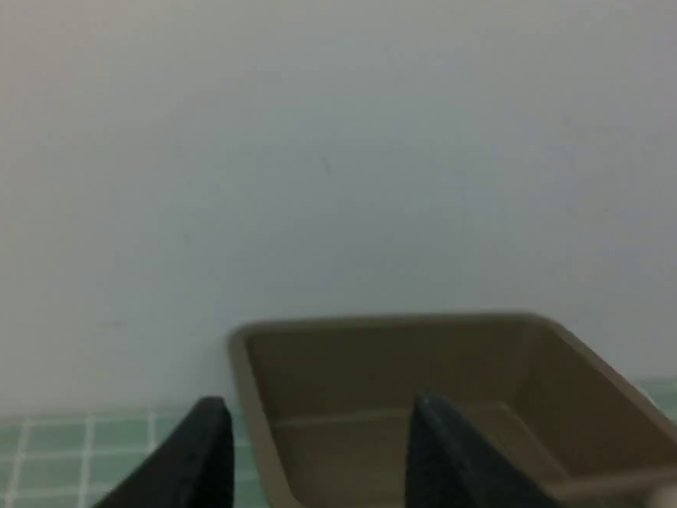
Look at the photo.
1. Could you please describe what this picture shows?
A brown, open-topped box sits on a green surface with pale grid lines in front of a plain, light-coloured wall, with two dark gripper fingers at the bottom of the view.
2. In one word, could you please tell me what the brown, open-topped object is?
Box
3. Answer this for the image: the spot at (x=411, y=303) closer to the camera than the spot at (x=105, y=455)?
nope
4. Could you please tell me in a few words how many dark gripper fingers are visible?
Two gripper fingers
5. Depth of the box @ (x=392, y=322) from the viewer? Write numbers in words.
fifty-eight centimetres
